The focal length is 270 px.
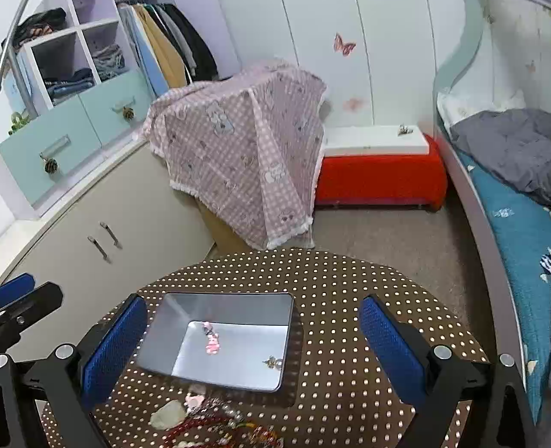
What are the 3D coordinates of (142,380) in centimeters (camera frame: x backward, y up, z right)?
(-24.5, -18.7, -15.3)

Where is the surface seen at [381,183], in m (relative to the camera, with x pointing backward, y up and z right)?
(-1.273, 0.201, 0.542)

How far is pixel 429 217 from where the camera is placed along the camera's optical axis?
50.19 inches

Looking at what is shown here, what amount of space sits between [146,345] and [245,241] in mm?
955

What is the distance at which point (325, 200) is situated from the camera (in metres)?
1.433

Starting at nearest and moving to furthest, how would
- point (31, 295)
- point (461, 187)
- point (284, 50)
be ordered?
1. point (31, 295)
2. point (461, 187)
3. point (284, 50)

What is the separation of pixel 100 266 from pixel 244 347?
2.369ft

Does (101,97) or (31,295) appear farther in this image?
(101,97)

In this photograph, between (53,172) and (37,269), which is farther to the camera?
(53,172)

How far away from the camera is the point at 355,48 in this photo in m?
1.147

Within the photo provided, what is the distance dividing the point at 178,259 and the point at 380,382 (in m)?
1.071

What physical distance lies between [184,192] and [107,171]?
16.32 inches

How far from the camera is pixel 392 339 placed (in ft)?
0.262

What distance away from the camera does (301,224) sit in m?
0.976

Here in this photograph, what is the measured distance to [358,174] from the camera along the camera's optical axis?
1.271m

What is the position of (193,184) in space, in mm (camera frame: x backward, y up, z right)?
(-1092, 168, -349)

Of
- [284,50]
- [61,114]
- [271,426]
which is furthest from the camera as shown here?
[284,50]

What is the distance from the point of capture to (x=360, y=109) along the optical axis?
54.06 inches

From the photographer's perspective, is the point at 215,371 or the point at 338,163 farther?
the point at 338,163

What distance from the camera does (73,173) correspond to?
2.333 ft

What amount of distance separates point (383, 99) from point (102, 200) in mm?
1447

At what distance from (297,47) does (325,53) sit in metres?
0.157

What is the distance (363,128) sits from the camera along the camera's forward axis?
4.543 feet
